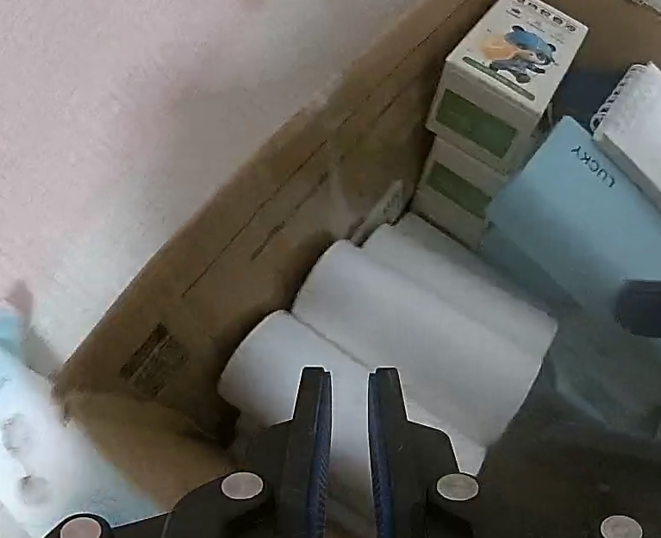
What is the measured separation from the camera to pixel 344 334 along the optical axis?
0.213 m

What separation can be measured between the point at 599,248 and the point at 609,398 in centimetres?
9.6

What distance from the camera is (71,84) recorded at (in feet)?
1.066

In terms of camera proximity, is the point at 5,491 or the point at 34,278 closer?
the point at 5,491

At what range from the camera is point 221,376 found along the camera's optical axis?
200 millimetres

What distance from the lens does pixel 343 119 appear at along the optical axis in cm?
18.7

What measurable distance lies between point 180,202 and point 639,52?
30.5 centimetres

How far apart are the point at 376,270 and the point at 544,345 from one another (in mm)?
83

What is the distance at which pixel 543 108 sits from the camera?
20.7 cm

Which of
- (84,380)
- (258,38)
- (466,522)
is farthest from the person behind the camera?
(258,38)

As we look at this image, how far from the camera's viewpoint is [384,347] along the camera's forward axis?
211 mm

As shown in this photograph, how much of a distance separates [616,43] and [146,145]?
0.322 m

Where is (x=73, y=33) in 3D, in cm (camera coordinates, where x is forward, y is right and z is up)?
(31.1, -18.1, 16.1)

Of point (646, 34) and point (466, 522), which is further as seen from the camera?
point (646, 34)

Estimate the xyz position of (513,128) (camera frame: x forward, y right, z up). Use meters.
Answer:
(0.219, 0.081, 0.062)

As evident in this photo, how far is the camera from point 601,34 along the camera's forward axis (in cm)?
23.6

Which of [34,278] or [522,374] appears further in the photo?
[34,278]

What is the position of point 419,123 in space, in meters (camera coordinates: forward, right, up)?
(0.249, 0.043, 0.071)

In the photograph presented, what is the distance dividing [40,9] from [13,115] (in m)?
0.074

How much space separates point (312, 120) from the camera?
0.170m

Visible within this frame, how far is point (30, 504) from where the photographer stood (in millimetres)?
238

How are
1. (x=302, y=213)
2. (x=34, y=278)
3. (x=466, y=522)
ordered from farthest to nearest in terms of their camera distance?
(x=34, y=278) > (x=302, y=213) > (x=466, y=522)

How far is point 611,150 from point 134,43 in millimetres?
324
